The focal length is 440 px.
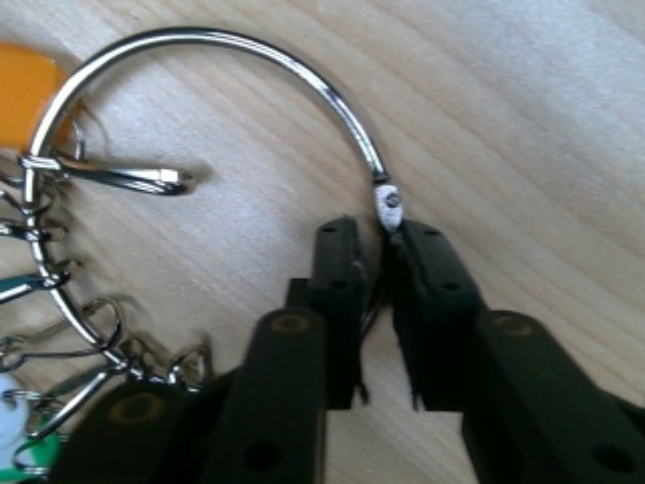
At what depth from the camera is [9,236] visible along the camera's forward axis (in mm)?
102

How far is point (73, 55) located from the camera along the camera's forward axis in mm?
97

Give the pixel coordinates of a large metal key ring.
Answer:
[218,39]

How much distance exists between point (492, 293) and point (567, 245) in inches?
0.83

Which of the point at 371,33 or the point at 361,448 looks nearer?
the point at 371,33

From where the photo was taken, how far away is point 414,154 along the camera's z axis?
0.099 metres

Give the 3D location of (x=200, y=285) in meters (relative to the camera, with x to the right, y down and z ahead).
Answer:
(-0.031, 0.011, 0.112)

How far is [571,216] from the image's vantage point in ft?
0.333

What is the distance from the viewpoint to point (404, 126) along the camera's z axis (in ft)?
0.319

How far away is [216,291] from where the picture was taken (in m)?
0.112

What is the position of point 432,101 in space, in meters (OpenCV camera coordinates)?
(0.024, -0.031, 0.095)

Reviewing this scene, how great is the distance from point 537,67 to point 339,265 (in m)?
0.062

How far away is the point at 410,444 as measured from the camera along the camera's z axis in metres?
0.124

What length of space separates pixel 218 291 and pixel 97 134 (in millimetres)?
46

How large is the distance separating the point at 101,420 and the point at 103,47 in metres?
0.079

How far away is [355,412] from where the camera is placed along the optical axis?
0.398 ft

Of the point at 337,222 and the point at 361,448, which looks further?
the point at 361,448
